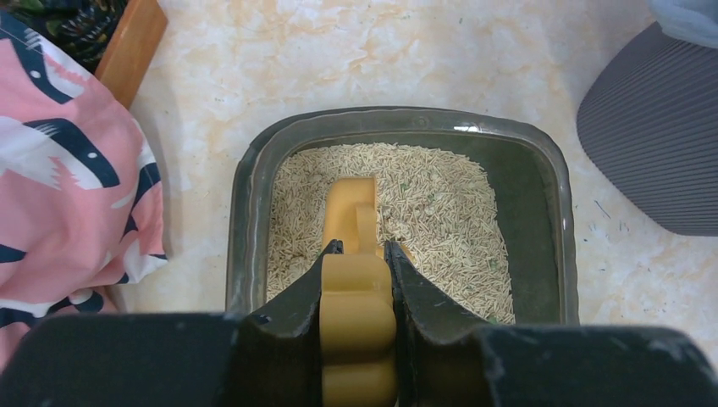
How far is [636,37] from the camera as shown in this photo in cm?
38.2

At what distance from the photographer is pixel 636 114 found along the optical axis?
312 millimetres

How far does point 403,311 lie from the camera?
0.287 feet

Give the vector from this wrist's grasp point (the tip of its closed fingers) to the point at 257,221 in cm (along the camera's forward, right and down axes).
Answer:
(7.7, -6.6, -0.8)

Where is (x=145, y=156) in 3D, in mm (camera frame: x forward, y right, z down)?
(293, -178, -38)

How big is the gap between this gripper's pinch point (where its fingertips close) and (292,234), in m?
0.18

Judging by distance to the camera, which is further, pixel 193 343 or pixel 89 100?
pixel 89 100

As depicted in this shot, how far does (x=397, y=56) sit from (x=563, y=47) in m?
0.19

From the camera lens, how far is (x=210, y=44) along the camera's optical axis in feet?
1.13

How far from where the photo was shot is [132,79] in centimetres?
31.5

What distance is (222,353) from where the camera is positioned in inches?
1.39

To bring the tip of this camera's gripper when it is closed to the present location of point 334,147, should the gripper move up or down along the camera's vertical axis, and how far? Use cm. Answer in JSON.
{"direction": "up", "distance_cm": 7.0}

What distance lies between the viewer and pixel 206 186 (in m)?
0.33

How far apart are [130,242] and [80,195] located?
0.06m

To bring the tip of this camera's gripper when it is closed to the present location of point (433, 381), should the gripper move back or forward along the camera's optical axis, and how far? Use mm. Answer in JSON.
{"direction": "back", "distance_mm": 90}

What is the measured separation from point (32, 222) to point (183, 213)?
109 mm

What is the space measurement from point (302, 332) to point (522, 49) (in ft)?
1.36

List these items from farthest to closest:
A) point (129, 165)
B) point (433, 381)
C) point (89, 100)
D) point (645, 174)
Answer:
point (645, 174) > point (129, 165) > point (89, 100) > point (433, 381)

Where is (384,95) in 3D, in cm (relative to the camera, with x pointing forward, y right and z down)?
(36.0, 1.9, -10.6)

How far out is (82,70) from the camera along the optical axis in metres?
0.25

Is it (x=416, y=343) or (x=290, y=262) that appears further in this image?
(x=290, y=262)

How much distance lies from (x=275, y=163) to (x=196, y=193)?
13.7cm

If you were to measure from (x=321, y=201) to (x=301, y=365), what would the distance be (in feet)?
0.86

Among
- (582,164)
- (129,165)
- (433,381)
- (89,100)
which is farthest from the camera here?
(582,164)

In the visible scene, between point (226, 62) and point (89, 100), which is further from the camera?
point (226, 62)

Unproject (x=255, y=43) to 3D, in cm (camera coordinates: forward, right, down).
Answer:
(35.0, -10.6, -15.3)

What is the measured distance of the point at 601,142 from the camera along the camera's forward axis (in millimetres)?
360
